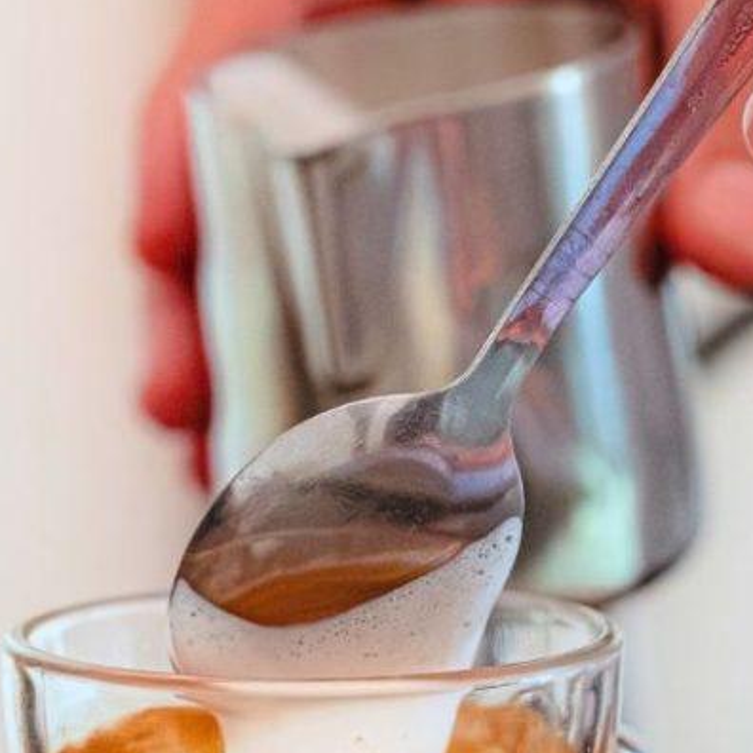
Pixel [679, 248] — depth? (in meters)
0.522
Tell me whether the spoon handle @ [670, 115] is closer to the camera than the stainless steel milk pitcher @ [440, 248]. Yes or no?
yes
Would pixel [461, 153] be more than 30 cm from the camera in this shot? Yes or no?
yes
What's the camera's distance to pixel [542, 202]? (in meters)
0.492
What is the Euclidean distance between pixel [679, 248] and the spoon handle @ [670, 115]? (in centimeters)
15.2
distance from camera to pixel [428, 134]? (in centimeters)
48.3
